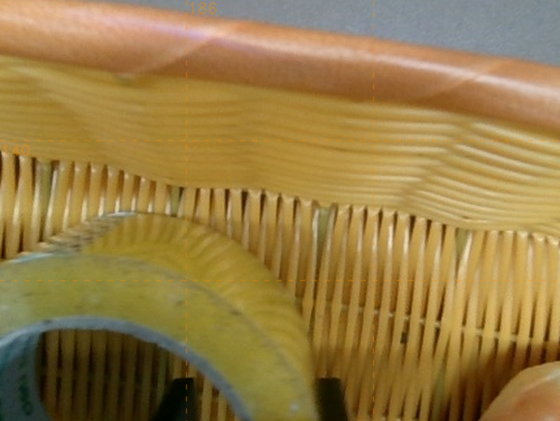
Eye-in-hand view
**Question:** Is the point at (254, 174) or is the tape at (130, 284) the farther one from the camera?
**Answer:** point at (254, 174)

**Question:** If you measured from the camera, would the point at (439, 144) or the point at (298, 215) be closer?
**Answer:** point at (439, 144)

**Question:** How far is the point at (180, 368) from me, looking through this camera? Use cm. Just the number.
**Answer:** 16.6

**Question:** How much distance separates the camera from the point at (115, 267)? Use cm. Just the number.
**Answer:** 10.4

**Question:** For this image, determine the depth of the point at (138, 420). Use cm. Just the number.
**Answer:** 16.9

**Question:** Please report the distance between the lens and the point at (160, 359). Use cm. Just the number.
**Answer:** 16.6

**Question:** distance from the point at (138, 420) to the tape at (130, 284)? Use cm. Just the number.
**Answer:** 8.7

